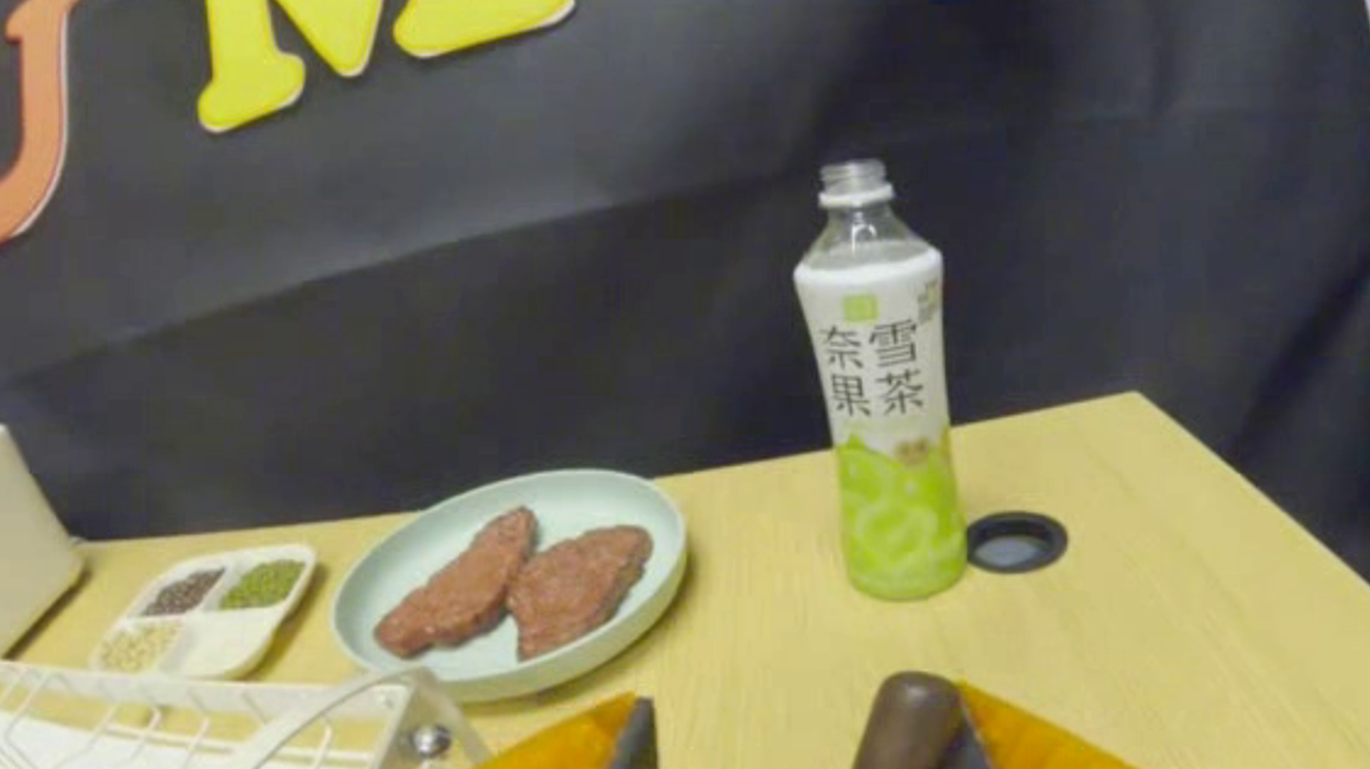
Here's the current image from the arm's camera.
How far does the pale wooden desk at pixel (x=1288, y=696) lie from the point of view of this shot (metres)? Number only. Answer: 0.229
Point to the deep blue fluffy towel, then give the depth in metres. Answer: no deep blue fluffy towel in view
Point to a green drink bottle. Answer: (x=880, y=391)
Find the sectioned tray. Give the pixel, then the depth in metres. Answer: (x=203, y=609), 0.382 m
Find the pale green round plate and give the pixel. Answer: (x=626, y=506)
